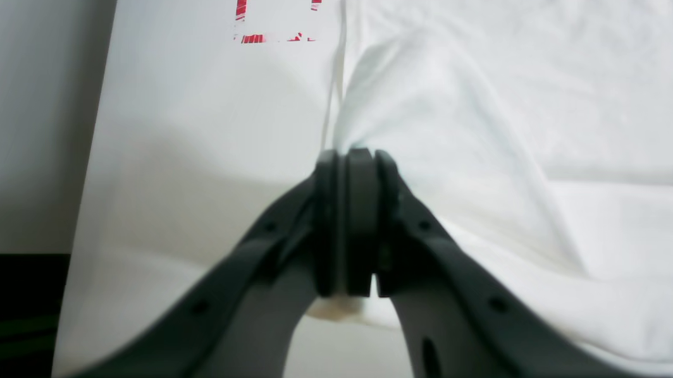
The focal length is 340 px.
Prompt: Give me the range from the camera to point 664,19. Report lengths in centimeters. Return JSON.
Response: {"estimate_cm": 23.3}

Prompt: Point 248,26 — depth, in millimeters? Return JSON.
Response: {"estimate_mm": 342}

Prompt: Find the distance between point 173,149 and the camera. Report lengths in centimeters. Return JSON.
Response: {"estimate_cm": 34.2}

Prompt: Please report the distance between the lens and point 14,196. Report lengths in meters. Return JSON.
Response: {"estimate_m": 0.458}

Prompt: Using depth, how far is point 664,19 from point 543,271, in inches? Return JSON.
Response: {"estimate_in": 8.3}

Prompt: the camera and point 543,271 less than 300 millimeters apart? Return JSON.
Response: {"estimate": true}

